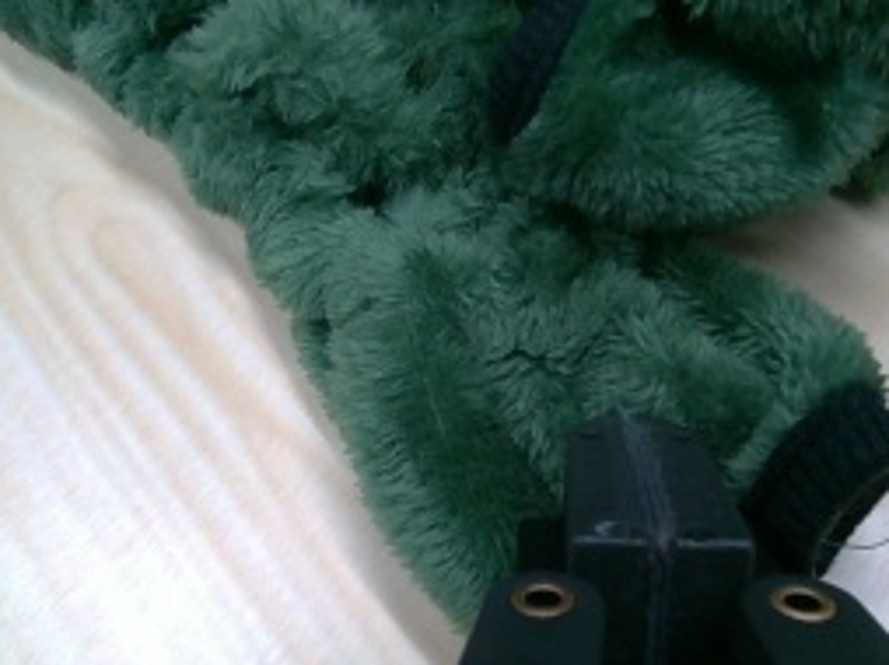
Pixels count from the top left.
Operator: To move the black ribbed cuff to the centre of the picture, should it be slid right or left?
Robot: Left
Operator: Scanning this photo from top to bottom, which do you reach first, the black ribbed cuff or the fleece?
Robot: The fleece
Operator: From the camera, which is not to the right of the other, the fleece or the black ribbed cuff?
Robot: The fleece
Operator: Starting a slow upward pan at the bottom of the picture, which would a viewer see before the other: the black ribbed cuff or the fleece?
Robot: The black ribbed cuff
